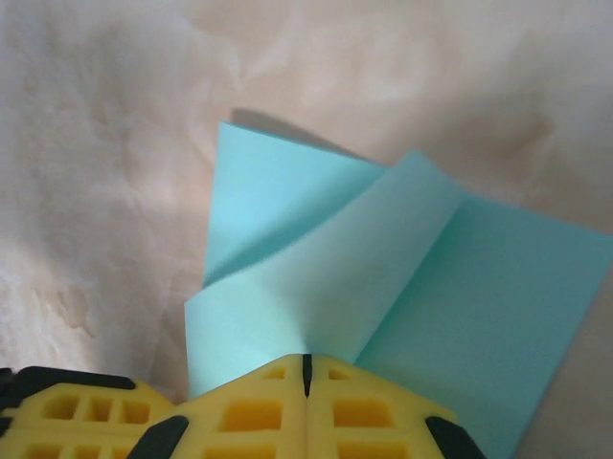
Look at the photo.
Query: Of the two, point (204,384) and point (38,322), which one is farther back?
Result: point (38,322)
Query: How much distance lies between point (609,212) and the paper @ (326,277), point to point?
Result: about 5.8 cm
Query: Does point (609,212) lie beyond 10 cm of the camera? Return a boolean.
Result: false
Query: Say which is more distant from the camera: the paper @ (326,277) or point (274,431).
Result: the paper @ (326,277)
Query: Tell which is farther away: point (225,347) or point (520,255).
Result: point (225,347)
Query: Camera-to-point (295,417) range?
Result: about 6.4 cm
